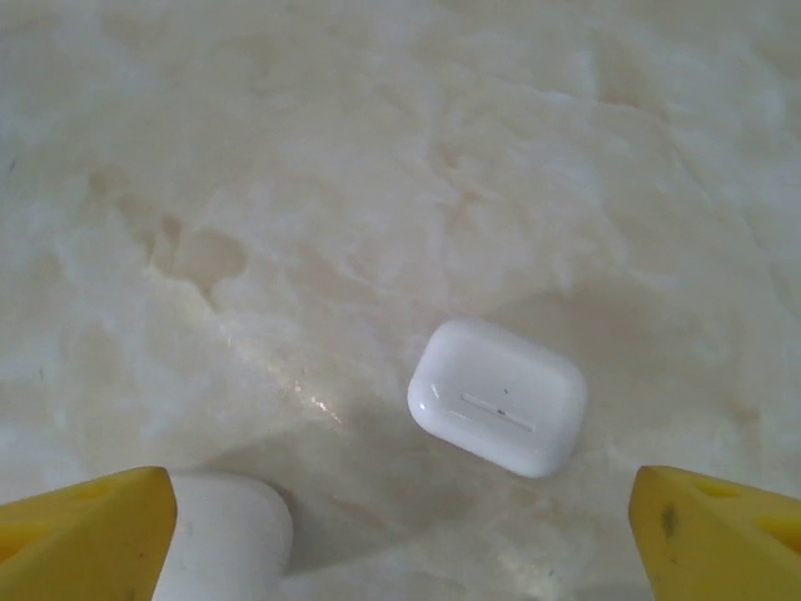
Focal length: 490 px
Is the oval white case at (225, 539) positioned to the left or right of the gripper in this frame?
[A] left [B] right
[A]
Is the square white charging case at (498, 397) positioned to the left or right of the gripper in this frame?
[A] left [B] right
[B]
In gripper-forward terms, how far away is the oval white case at (225, 539) from the tips?
[A] 2 cm [B] 3 cm
[B]
Does pointing the jaws straight at the oval white case at (225, 539) require an upward or a downward shift in the gripper camera image?
[A] up [B] down
[B]
